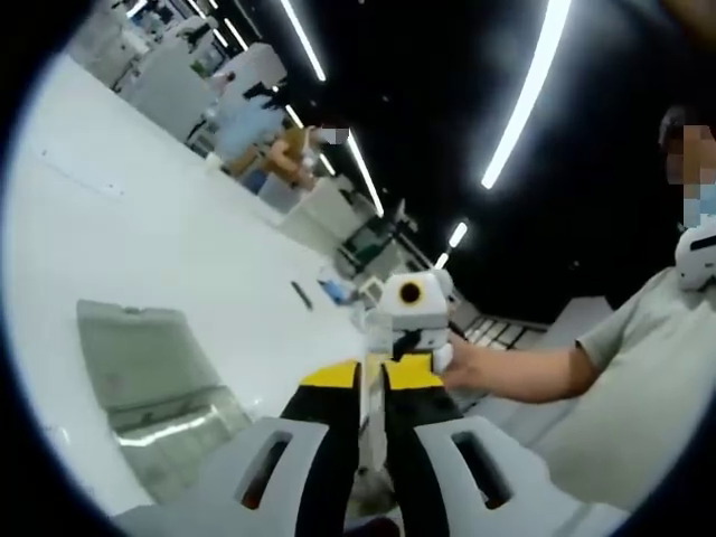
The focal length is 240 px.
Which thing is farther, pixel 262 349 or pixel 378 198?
pixel 378 198

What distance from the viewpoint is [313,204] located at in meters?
1.216

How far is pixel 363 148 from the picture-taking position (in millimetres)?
4757

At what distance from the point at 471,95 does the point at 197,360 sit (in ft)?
10.140

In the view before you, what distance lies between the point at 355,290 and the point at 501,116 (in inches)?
96.66

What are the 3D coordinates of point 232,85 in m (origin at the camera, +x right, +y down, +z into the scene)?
(-2.167, -2.786, 2.547)

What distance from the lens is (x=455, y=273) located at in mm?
5790

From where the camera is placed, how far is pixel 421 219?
5.461 metres

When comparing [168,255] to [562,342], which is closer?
[168,255]

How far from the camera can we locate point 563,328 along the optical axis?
7.678 feet

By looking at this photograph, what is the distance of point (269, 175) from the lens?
140.8 cm

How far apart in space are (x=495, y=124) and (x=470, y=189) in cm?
140.0

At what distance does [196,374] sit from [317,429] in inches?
10.06

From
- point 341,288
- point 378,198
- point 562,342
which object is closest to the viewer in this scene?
point 341,288

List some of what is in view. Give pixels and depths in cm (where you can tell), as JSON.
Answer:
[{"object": "white table", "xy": [168, 223], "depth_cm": 36.8}, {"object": "case", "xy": [157, 375]}, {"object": "thin whitish divider", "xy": [375, 431]}]

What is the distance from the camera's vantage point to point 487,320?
17.735ft

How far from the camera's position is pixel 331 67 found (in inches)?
125.88

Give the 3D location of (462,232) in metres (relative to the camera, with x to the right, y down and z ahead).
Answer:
(1.882, -0.566, 4.474)
